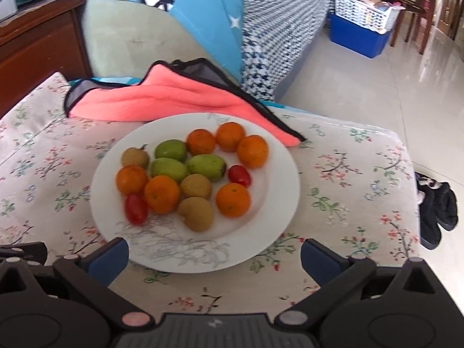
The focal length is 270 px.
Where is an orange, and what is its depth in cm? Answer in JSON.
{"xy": [233, 199], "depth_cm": 22.2}
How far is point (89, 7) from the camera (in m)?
0.383
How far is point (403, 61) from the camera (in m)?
1.378
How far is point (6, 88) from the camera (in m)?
0.317
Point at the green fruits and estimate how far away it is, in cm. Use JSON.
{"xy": [169, 168], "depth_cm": 24.4}
